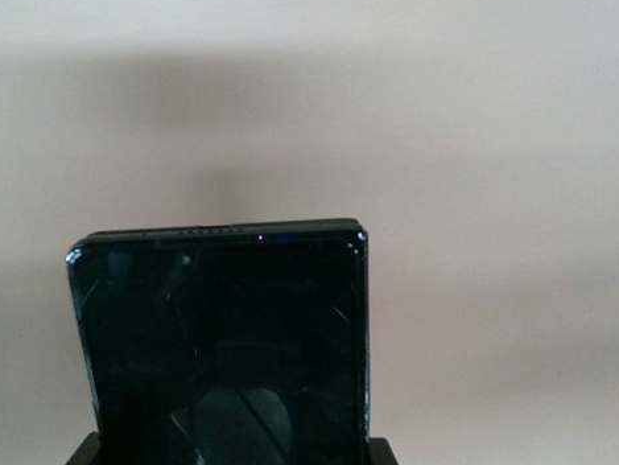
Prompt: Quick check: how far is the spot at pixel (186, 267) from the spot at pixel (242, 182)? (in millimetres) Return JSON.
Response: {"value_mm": 144}

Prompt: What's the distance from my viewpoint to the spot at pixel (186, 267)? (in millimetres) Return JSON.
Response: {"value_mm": 119}

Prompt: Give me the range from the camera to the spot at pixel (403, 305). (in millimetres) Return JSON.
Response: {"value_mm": 312}

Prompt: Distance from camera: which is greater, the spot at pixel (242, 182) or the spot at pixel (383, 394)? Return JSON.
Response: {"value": "spot at pixel (383, 394)"}

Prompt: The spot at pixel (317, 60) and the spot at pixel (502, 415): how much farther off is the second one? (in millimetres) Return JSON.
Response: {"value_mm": 123}

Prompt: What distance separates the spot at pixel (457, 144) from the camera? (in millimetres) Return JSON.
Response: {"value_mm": 279}

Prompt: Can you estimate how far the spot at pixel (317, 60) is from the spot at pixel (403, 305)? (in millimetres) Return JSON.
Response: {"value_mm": 151}

